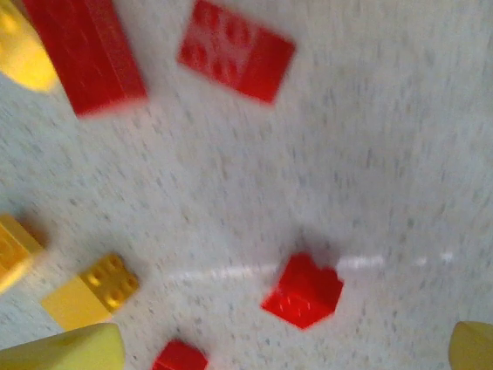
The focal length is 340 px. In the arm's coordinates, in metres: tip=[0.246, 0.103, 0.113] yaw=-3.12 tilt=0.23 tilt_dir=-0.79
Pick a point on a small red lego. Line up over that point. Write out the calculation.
Small red lego: pixel (304, 290)
Going straight down, the gripper lands at: (313, 220)
Offset right in the picture ≈ -0.002 m
Offset up in the picture ≈ -0.026 m
Picture right, in the arm's axes = (cos(yaw), sin(yaw)) = (cos(-3.12), sin(-3.12)) = (-1.000, -0.022)
Picture up, in the arm's axes = (-sin(yaw), cos(yaw)) = (0.022, -1.000)
Move = offset right × picture right + offset up × picture up = -0.002 × (-1.000, -0.022) + (-0.026) × (0.022, -1.000) = (0.001, 0.026) m
Goal = tip + move = (0.246, 0.103) + (0.001, 0.026) = (0.247, 0.129) m
Length of the move = √(0.001² + 0.026²) = 0.026 m
Lined up before the move (within 0.02 m)? 0.026 ≥ 0.02, so no
